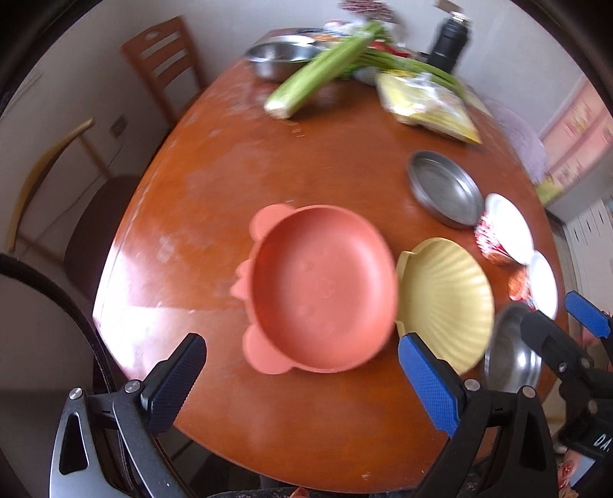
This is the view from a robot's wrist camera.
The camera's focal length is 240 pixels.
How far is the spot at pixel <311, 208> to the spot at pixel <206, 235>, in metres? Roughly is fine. 0.12 m
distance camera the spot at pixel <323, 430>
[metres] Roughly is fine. Around 0.19 m.
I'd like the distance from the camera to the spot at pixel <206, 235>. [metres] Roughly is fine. 0.25 m or so.
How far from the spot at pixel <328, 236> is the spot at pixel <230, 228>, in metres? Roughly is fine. About 0.11 m.
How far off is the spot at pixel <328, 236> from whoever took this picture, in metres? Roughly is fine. Roughly 0.25 m.
